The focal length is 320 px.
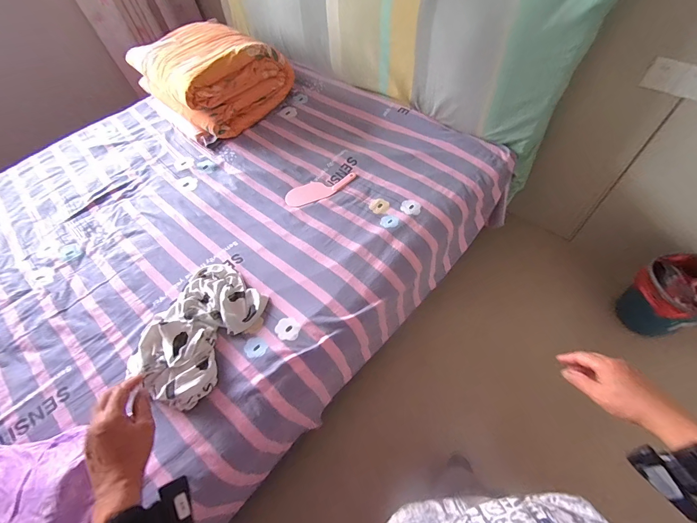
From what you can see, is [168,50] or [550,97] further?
[168,50]

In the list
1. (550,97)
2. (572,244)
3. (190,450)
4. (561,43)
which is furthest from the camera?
(572,244)

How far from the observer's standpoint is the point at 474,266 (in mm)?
1847

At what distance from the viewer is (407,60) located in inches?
46.57

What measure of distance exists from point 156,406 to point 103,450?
1.673 ft

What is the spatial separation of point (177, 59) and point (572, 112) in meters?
1.565

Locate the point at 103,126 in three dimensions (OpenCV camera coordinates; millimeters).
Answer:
(-1133, -625, 1498)

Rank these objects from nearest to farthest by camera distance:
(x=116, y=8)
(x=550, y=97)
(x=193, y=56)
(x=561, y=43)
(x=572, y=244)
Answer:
(x=561, y=43)
(x=550, y=97)
(x=193, y=56)
(x=572, y=244)
(x=116, y=8)

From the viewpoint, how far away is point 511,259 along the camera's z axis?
1.782 m

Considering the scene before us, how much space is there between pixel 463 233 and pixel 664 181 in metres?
0.769

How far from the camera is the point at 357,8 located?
118.3cm

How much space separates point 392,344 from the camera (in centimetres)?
168.7

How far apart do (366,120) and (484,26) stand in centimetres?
51.5

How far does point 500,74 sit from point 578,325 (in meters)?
1.339

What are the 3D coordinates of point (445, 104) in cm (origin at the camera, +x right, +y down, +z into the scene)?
(36.2, -58.3, 120.5)

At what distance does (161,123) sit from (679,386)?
2629mm

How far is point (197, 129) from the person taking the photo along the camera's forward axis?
1350 mm

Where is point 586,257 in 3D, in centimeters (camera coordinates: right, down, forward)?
(117.0, -2.0, 159.2)

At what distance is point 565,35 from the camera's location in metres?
0.891

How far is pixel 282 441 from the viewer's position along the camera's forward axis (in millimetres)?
932

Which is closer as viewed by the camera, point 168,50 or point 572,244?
point 168,50

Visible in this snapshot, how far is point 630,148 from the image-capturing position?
1220mm

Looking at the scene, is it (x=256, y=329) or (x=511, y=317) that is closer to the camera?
(x=256, y=329)
